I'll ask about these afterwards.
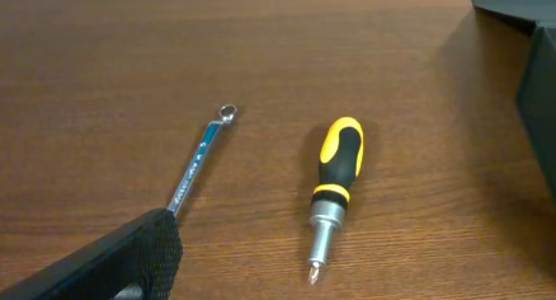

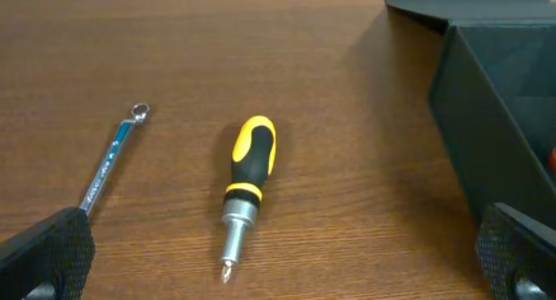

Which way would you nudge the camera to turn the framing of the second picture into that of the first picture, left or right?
Left
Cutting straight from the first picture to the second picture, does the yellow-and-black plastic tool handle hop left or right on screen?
Left
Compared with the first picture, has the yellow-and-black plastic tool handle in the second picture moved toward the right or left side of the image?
Left
